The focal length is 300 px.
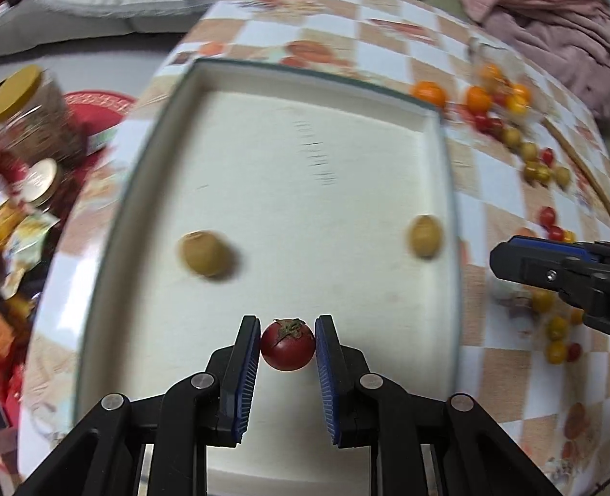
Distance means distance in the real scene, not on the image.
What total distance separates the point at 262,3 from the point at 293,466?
487 millimetres

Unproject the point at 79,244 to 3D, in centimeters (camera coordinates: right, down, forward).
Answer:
(-16.2, -0.2, 17.0)

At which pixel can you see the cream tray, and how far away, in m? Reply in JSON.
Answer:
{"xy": [309, 76], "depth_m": 0.213}

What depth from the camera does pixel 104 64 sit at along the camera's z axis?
919 millimetres

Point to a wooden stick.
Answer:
(605, 202)

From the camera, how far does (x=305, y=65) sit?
10.15 inches

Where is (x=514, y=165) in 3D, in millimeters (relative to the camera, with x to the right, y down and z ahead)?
(235, -90, 263)

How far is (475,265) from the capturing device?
0.694 ft

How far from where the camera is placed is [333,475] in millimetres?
144

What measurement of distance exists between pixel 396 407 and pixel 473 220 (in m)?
0.208

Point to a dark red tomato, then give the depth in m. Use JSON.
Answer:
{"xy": [287, 345], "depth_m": 0.112}

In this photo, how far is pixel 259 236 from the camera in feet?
0.615

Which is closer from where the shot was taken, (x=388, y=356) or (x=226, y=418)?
(x=226, y=418)

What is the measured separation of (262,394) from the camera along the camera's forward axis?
0.512 ft

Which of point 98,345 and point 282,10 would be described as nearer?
point 98,345

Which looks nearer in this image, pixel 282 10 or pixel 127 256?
pixel 127 256

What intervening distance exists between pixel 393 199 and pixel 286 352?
0.147 meters

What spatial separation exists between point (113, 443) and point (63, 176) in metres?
0.443

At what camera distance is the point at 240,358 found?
0.293ft

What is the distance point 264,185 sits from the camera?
0.200m
